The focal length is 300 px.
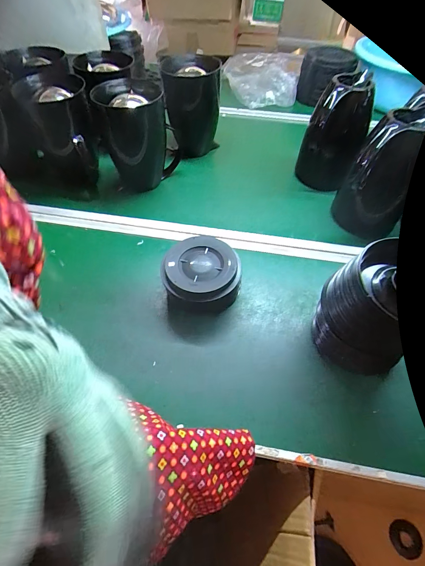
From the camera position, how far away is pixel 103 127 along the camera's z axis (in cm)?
56.1

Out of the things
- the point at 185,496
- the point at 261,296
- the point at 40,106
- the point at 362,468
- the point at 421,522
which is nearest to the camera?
the point at 185,496

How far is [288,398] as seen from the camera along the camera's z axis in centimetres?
40.5

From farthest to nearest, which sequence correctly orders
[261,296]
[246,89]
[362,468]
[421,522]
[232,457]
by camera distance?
[246,89] → [421,522] → [261,296] → [362,468] → [232,457]

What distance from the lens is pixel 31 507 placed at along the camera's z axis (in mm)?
85

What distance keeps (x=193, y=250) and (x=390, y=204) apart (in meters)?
0.40

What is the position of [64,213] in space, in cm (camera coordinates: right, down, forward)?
(-30.4, -14.2, 61.3)

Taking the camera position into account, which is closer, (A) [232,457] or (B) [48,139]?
(A) [232,457]

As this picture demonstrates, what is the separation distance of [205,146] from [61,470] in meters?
0.79

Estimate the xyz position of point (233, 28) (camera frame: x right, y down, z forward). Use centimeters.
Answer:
(11.0, -135.8, 159.7)

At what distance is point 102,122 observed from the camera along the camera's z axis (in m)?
0.55

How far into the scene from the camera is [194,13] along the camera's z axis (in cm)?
141.3

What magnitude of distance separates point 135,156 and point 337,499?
84.5 centimetres

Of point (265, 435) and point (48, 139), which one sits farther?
point (48, 139)

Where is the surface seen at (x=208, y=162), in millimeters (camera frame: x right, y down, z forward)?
(-9, -307, 761)

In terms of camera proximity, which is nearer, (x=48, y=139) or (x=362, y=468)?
(x=362, y=468)

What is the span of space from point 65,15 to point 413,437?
3.800 ft

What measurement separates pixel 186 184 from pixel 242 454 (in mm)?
575

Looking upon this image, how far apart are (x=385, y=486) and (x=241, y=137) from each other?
0.91 meters

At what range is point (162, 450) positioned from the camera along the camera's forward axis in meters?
0.27

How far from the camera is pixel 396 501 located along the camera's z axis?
0.63 m

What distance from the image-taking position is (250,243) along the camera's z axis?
0.57 m

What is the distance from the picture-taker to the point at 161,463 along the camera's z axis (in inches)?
10.28
